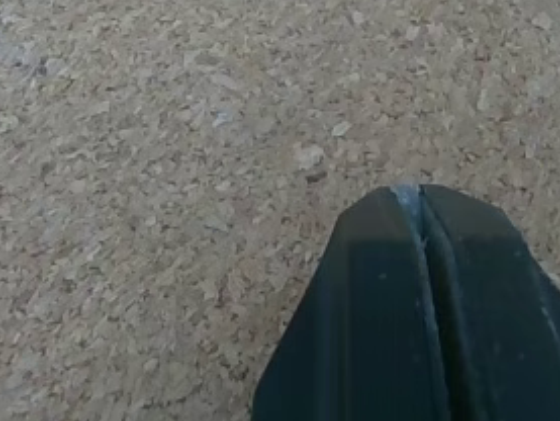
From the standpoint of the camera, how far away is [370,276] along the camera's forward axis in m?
0.080

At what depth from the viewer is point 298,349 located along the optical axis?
0.259ft

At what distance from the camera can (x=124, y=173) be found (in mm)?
113

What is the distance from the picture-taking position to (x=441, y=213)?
90 mm

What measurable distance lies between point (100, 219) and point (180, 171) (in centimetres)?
1.3

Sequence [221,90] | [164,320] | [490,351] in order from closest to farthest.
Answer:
[490,351] → [164,320] → [221,90]

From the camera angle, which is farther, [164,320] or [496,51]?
[496,51]

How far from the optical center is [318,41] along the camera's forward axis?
12.6cm

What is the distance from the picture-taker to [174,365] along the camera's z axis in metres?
0.096

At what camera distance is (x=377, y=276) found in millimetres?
80

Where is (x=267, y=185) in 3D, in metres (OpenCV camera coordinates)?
(-0.002, -0.004, 0.111)

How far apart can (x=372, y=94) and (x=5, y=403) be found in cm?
6.5

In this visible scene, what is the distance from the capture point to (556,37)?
0.125 m

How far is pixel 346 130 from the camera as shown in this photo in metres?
0.116

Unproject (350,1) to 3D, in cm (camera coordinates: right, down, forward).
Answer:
(1.2, -3.5, 13.2)

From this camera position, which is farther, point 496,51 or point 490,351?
point 496,51

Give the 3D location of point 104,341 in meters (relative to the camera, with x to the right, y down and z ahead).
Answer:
(-0.021, 0.015, 0.099)

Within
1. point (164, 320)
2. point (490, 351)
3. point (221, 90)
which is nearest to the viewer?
point (490, 351)

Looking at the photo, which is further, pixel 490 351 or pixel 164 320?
pixel 164 320

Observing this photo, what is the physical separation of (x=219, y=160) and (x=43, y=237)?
25 millimetres
